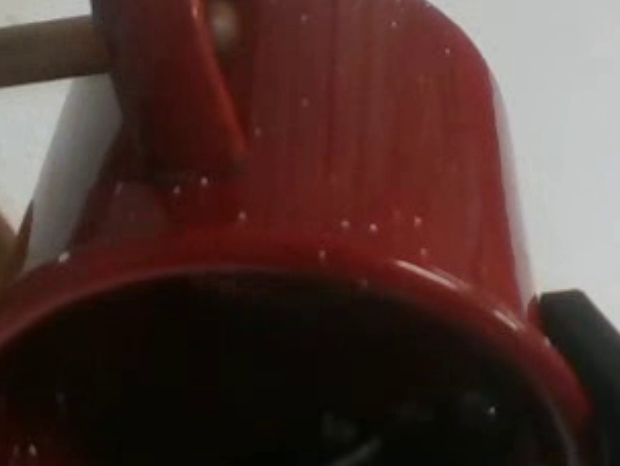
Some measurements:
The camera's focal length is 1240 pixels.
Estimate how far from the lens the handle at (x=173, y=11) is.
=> 13.7 centimeters
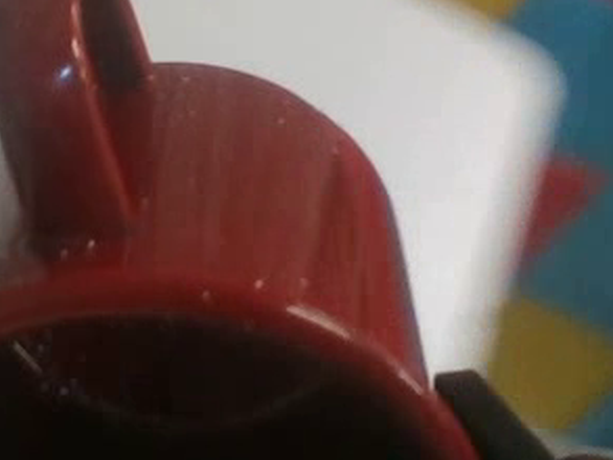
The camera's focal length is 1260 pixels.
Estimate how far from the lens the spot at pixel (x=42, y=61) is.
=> 13.4 centimeters
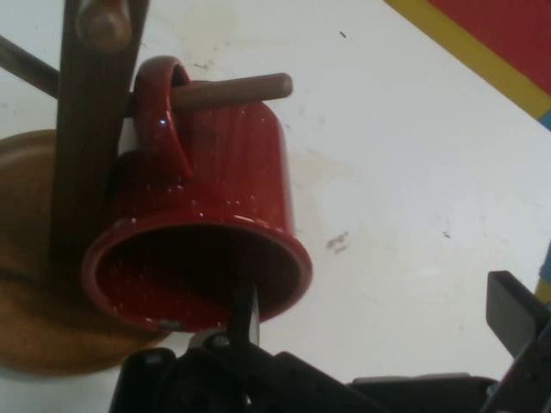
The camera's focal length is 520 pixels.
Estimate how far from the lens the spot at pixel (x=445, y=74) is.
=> 53.9 centimeters
